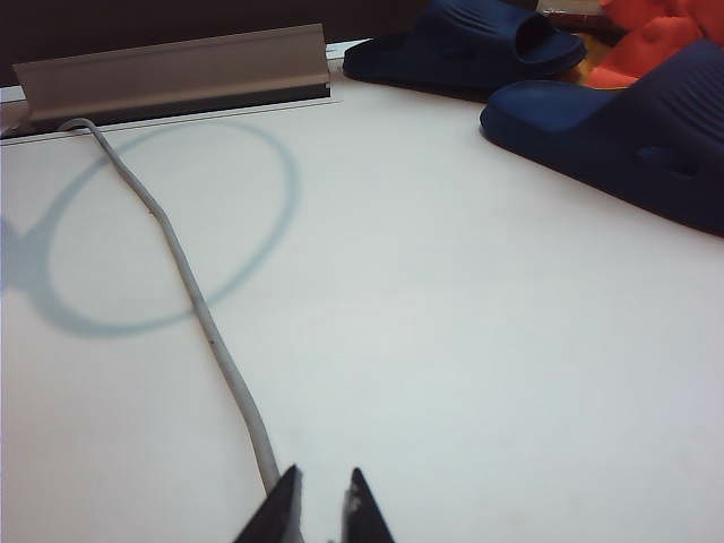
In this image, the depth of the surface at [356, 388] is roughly 0.245 m.
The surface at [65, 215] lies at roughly 0.415 m from the camera.
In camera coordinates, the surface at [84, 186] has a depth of 0.455 m.
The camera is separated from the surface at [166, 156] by 0.489 m.
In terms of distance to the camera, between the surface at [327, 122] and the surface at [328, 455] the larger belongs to the surface at [327, 122].
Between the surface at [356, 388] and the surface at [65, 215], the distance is 0.309 m.
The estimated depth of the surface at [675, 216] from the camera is 0.322 m.
